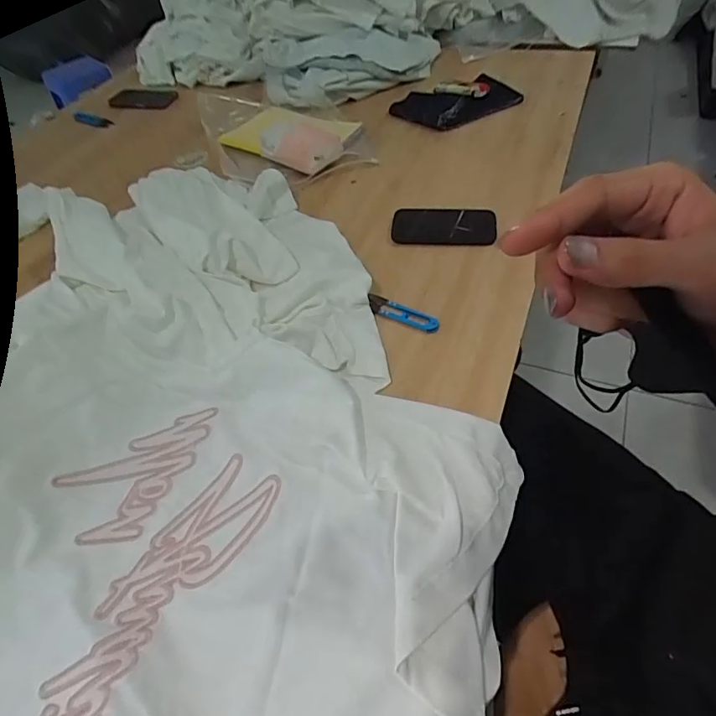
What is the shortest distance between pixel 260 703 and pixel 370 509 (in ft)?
0.574

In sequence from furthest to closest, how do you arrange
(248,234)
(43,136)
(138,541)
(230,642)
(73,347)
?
(43,136), (248,234), (73,347), (138,541), (230,642)

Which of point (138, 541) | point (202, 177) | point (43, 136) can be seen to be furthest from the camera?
point (43, 136)

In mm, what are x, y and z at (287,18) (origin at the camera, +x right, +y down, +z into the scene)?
(-166, -802, 1116)

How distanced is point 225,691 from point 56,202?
668 millimetres

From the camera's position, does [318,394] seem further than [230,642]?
Yes

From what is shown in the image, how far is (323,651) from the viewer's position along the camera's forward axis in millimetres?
387

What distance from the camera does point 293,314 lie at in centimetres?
59.9

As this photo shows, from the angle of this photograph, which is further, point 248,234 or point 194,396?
point 248,234

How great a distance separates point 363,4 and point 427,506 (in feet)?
3.769

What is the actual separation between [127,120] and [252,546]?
116.8cm

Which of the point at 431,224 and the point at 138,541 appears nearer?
the point at 138,541

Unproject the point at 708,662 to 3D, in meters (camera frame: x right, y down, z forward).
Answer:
(0.224, 0.195, 0.302)

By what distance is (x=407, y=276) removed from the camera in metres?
0.687

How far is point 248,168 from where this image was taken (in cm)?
91.2

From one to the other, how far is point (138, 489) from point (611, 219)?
489 mm

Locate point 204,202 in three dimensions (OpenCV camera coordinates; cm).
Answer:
(-22.4, -22.6, 68.5)

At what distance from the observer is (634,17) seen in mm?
1139

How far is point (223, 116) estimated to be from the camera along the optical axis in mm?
1132

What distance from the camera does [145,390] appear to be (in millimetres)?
553

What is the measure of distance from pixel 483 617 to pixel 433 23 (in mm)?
1283

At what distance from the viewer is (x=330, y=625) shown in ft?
1.301

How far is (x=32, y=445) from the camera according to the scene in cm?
47.2
